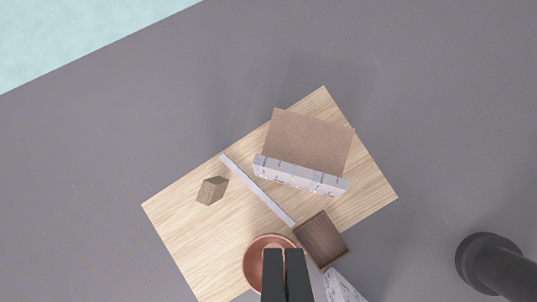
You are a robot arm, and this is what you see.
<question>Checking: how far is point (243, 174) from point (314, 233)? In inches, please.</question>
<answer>5.8</answer>
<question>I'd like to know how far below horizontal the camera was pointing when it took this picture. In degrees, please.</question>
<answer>85</answer>
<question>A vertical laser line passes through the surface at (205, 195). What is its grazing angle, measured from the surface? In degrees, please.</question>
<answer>90</answer>
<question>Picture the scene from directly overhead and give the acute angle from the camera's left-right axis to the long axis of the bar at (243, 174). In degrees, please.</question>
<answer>44</answer>
